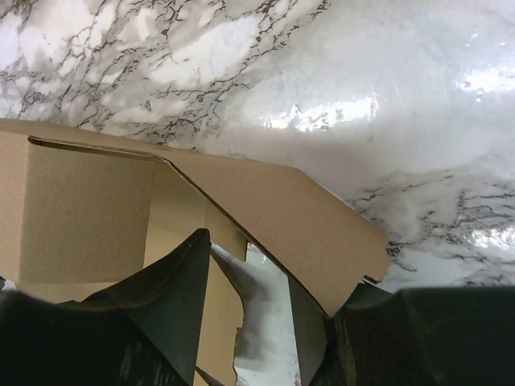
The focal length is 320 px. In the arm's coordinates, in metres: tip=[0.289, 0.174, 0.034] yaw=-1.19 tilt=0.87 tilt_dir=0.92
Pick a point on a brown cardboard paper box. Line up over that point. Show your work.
Brown cardboard paper box: pixel (270, 205)
Spot straight below the gripper: (267, 226)
Offset right in the image ≈ 0.026 m
Offset up in the image ≈ 0.021 m
Image right, in the arm's axes = (cos(yaw), sin(yaw)) = (cos(-1.19), sin(-1.19)) = (0.372, -0.928)
Image up, in the arm's axes = (-sin(yaw), cos(yaw)) = (0.928, 0.372)
Move = offset right × image right + offset up × image up = 0.026 × (0.372, -0.928) + 0.021 × (0.928, 0.372) = (0.029, -0.016) m
Target = tip + move = (0.289, 0.174) + (0.029, -0.016) = (0.318, 0.158) m
Length of the move = √(0.029² + (-0.016)²) = 0.033 m
Lined up to begin with (within 0.02 m)? 0.033 ≥ 0.02, so no
